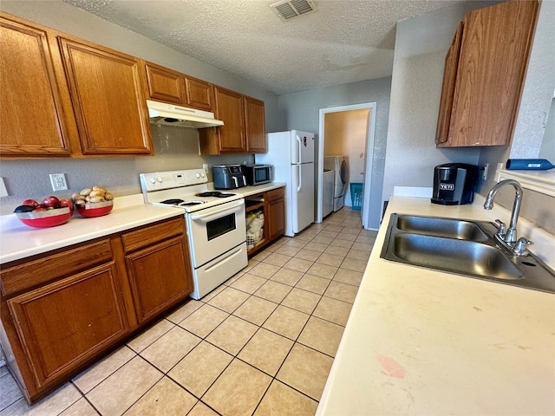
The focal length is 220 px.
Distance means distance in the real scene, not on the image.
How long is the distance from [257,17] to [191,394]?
2.64 meters

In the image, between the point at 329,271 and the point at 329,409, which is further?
the point at 329,271

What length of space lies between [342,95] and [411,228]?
285 cm

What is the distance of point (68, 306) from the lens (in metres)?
1.20

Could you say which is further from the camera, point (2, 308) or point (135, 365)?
point (135, 365)

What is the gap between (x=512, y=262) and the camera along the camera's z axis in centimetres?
85

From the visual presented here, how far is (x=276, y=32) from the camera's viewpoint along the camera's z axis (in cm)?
201

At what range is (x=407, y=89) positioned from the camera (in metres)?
1.94

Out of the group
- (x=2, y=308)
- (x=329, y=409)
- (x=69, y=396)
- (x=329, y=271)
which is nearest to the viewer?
(x=329, y=409)

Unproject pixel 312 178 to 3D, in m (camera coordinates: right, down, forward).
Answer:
(0.59, -0.50, 3.70)

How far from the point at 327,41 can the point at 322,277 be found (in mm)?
2374

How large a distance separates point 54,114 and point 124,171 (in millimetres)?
624

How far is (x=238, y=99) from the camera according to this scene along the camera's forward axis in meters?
2.66

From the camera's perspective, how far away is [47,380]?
3.79 ft

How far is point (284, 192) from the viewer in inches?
128

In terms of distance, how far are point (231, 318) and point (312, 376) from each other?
74cm

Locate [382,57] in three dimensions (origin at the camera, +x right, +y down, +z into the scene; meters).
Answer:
(1.22, -1.74, 2.56)

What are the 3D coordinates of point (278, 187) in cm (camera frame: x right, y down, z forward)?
(2, -28, 305)

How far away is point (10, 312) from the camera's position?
1.02 m

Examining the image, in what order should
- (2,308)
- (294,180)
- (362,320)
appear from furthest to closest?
(294,180)
(2,308)
(362,320)

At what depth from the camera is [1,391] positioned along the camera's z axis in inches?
48.9

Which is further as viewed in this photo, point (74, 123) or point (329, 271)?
point (329, 271)

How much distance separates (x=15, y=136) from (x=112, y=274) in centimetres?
91
